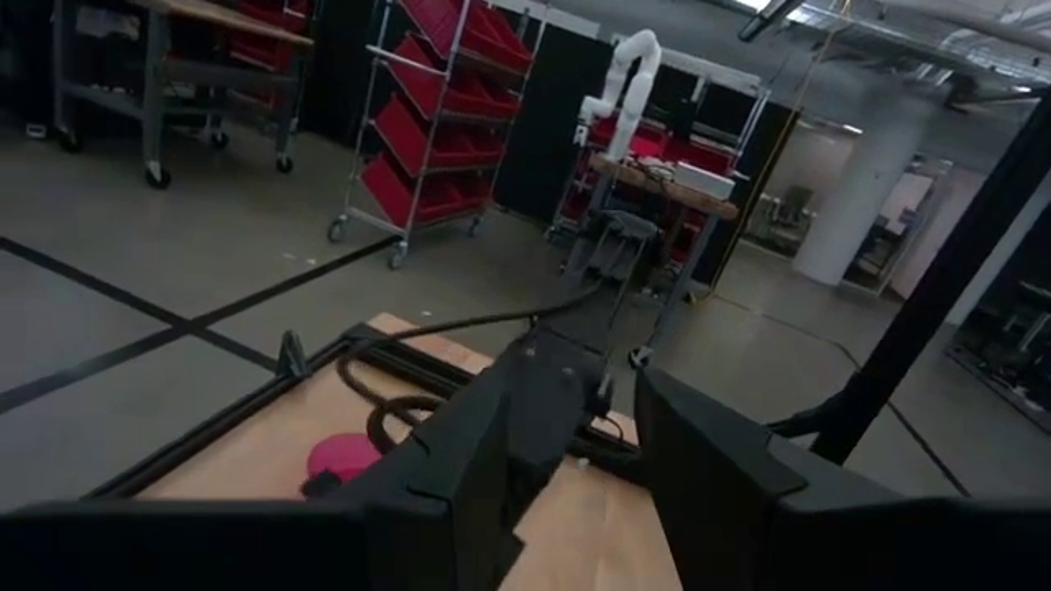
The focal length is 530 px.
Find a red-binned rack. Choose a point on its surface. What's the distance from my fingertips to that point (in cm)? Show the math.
Where the fingertips would meet: at (578, 393), depth: about 11.0 cm
Red-binned rack: at (457, 64), depth: about 275.1 cm
Forward = object depth - fingertip depth = 275.1 - 11.0 = 264.1 cm
Right of the fingertips: about -38.4 cm
Down from the fingertips: about -124.4 cm
Distance = sqrt(forward^2 + right^2 + down^2) = sqrt(264.1^2 + (-38.4)^2 + (-124.4)^2) = 294.4 cm
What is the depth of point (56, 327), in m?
1.737
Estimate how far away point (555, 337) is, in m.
0.404
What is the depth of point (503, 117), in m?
3.489
